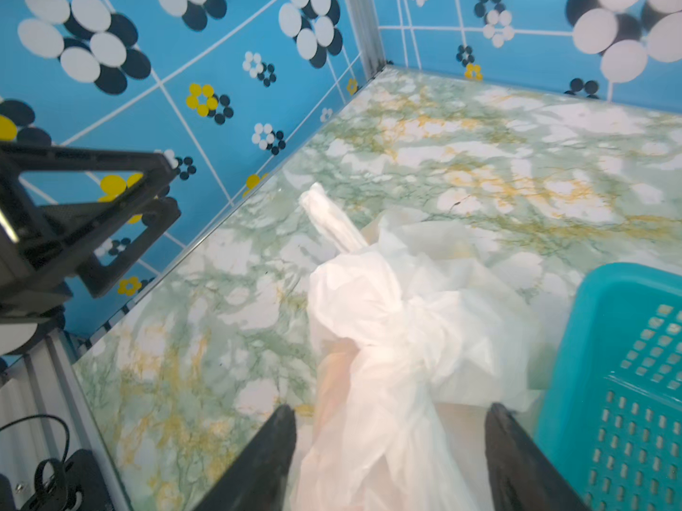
<question>Find the distance between pixel column 92, row 30 and the camera. Give it in cm.</question>
<answer>42.3 centimetres.</answer>
<question>Could you tell me how far apart pixel column 131, row 135 and pixel column 92, row 30 really are? Give it in cm.</question>
<answer>11.9 centimetres.</answer>
<question>Please compute the straight-line distance between pixel column 302, row 436 and pixel column 643, row 410. Give it in cm.</question>
<answer>29.9 centimetres.</answer>
